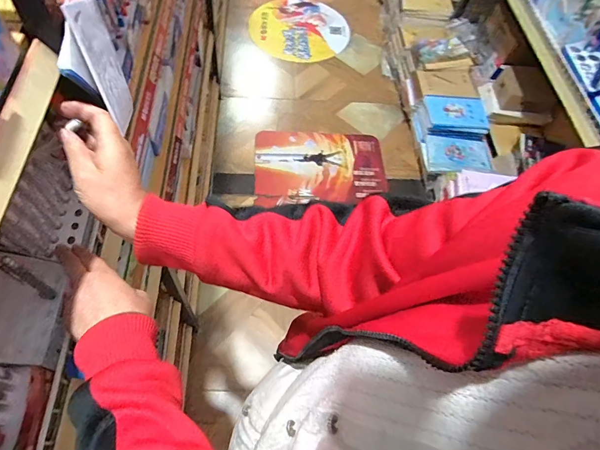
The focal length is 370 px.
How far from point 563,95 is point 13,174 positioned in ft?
4.67

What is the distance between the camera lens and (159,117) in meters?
0.84

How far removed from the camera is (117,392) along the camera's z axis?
0.904 feet

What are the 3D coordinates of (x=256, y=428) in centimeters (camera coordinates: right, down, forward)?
(-4.7, 21.7, 39.6)

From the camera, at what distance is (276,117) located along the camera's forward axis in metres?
1.82

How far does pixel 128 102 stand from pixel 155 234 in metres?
0.17

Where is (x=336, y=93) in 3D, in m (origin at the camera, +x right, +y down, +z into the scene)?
(0.179, -0.665, 1.898)

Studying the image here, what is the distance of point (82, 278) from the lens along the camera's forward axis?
0.39 meters

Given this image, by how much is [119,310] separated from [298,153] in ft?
4.68

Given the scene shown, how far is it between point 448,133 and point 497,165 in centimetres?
22.8

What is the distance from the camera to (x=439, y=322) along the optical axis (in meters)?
0.23

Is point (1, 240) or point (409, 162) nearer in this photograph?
point (1, 240)

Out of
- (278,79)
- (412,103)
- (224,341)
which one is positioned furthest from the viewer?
(278,79)

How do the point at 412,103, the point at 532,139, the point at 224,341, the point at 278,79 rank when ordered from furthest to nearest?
the point at 278,79 → the point at 412,103 → the point at 532,139 → the point at 224,341

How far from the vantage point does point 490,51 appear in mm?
1754

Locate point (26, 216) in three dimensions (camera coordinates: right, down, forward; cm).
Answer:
(-29.7, -0.9, 38.2)

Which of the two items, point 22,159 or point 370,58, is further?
point 370,58

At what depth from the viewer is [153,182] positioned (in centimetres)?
80.4

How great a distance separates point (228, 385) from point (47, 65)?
44.85 inches

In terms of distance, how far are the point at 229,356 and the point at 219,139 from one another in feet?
3.02

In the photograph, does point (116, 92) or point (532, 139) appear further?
point (532, 139)

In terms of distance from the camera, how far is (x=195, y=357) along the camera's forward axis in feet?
4.08

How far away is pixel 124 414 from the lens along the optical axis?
0.27 metres
